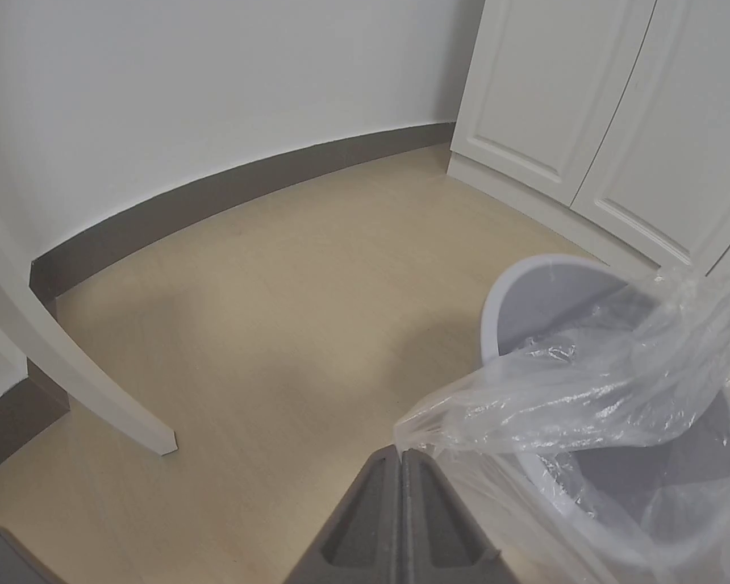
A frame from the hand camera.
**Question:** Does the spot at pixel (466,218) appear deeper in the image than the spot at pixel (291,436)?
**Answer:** yep

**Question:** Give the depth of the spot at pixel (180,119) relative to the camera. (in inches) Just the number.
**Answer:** 18.6

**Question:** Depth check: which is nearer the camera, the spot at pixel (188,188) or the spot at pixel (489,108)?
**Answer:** spot at pixel (188,188)

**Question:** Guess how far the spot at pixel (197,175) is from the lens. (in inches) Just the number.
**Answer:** 22.3

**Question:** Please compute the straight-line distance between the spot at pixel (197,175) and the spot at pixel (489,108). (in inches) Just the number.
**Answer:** 29.4

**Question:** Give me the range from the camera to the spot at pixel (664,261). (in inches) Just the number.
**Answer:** 20.0

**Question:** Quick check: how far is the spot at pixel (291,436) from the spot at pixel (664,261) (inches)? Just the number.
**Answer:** 35.0

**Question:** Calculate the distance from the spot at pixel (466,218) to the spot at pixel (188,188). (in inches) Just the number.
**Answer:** 25.7

